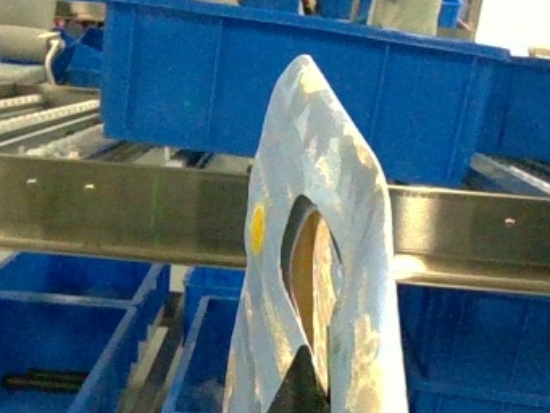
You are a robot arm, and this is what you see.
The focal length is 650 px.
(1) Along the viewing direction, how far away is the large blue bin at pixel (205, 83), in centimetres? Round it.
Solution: Approximately 74 centimetres
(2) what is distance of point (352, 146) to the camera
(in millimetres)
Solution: Approximately 98 millimetres
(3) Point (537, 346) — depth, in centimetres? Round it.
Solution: Approximately 98 centimetres
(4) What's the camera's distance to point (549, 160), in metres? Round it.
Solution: Approximately 1.10 metres
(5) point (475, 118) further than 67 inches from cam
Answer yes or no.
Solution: No
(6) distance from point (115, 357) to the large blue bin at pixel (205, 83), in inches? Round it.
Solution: Approximately 22 inches
